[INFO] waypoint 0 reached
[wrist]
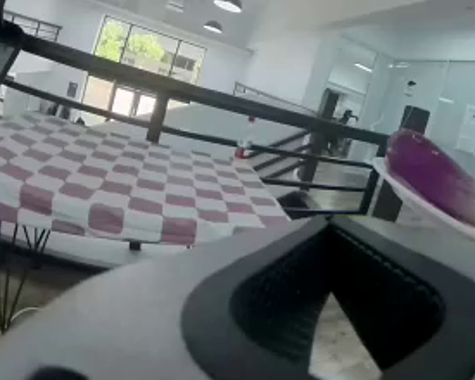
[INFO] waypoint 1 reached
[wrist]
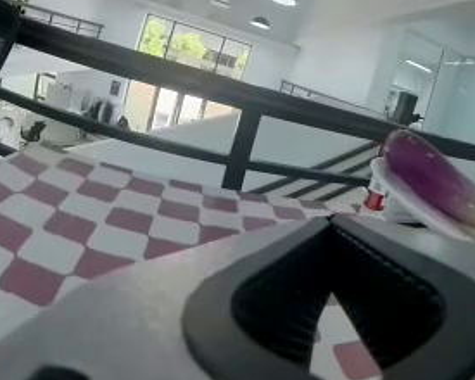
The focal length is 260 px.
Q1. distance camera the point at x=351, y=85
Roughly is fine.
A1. 3.7m

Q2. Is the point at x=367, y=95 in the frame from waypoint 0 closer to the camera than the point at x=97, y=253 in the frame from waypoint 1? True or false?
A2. false

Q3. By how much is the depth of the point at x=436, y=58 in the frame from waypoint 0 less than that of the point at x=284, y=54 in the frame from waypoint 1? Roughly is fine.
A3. 2.5m

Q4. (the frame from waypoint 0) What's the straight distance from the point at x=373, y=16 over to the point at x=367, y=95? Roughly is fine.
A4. 2.4m

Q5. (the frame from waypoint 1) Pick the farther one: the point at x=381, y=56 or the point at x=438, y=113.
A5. the point at x=438, y=113

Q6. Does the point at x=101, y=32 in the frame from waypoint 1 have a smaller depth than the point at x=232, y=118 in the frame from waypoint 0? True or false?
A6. false

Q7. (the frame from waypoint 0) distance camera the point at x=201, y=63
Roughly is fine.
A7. 6.2m

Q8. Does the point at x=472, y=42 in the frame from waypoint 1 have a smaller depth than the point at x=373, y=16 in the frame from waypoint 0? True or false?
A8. false

